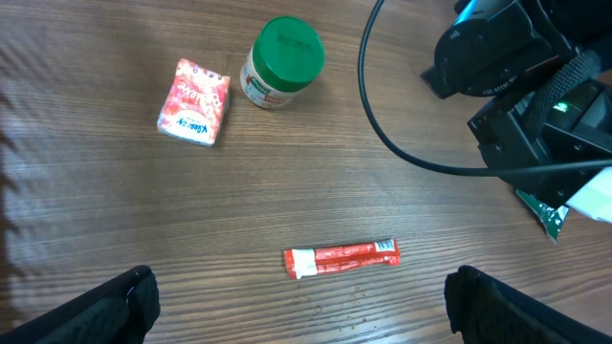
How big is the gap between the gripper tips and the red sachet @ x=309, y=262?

That's about 10.3 inches.

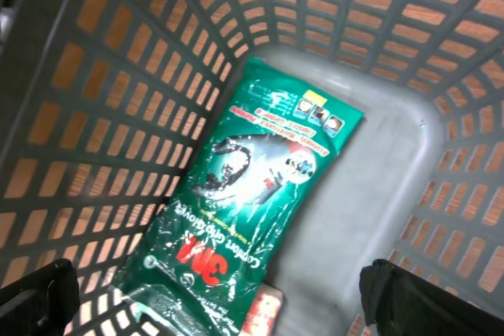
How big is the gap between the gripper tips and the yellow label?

That's about 10.3 inches.

